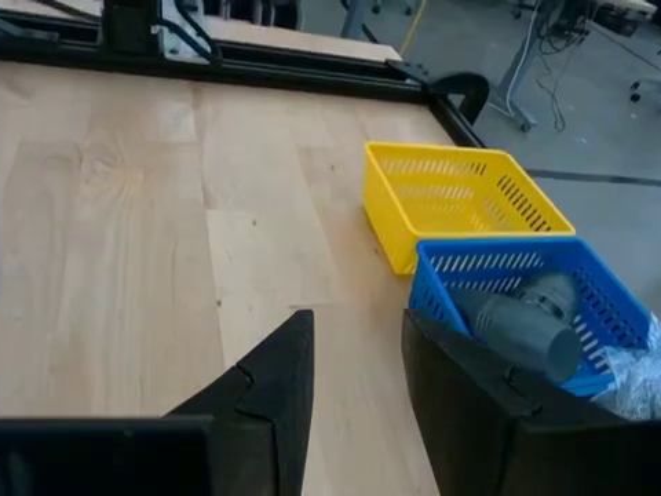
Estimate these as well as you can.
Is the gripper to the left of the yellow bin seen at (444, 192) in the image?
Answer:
yes
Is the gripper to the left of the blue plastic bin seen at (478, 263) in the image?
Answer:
yes
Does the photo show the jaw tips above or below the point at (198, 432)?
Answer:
above
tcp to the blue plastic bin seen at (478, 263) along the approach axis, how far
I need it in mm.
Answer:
205 millimeters
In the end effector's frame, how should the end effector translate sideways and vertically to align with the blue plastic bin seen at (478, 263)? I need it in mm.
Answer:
110 millimeters right and 67 millimeters down
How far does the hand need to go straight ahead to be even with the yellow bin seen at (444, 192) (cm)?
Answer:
32.0 centimeters
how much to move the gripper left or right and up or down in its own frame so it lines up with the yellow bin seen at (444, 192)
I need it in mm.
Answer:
113 millimeters right and 41 millimeters down
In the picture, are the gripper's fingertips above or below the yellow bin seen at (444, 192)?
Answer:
below
